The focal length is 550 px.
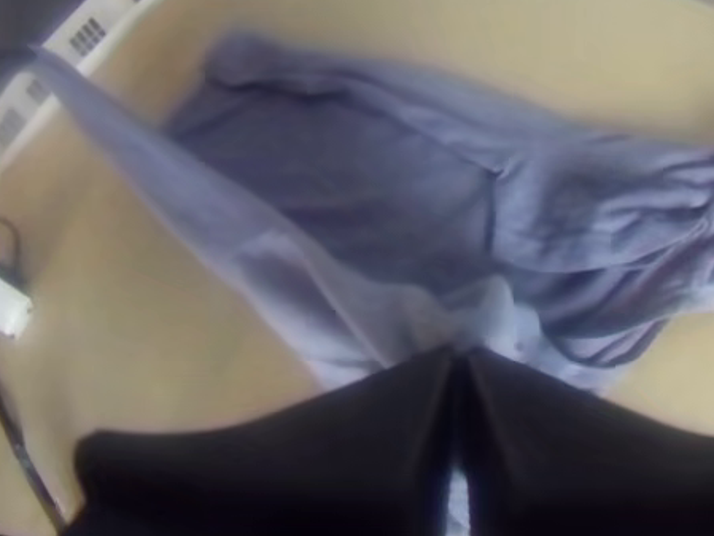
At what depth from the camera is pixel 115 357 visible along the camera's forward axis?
0.478 m

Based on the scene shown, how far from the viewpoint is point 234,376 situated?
0.419m

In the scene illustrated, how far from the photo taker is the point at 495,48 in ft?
1.559

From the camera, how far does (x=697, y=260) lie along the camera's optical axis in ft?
1.018

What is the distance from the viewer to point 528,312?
337 millimetres

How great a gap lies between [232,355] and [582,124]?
1.098 ft

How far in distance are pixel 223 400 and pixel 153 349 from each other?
9.7 cm

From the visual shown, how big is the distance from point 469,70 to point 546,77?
73 mm

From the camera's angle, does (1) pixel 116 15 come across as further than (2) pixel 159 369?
Yes

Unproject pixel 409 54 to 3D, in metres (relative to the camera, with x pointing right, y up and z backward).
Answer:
(0.047, 0.210, -0.511)

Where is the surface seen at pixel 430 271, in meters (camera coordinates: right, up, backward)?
(0.052, -0.002, -0.391)

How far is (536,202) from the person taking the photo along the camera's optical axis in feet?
1.241

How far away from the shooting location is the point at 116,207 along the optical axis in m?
0.576

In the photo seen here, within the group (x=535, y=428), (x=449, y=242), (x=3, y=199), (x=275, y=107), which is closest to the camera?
(x=535, y=428)

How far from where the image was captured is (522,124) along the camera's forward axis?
1.358 ft

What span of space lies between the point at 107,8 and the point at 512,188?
1107 millimetres

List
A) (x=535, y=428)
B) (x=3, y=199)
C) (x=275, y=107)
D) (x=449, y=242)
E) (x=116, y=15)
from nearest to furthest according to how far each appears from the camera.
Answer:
(x=535, y=428)
(x=449, y=242)
(x=275, y=107)
(x=3, y=199)
(x=116, y=15)

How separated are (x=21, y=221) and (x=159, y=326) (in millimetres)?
367

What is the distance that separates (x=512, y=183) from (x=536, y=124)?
6.1 centimetres

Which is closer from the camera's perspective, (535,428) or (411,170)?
(535,428)

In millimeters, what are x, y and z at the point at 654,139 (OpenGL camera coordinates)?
(226, 98, -366)

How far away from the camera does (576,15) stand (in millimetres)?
460

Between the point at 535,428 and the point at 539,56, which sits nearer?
the point at 535,428
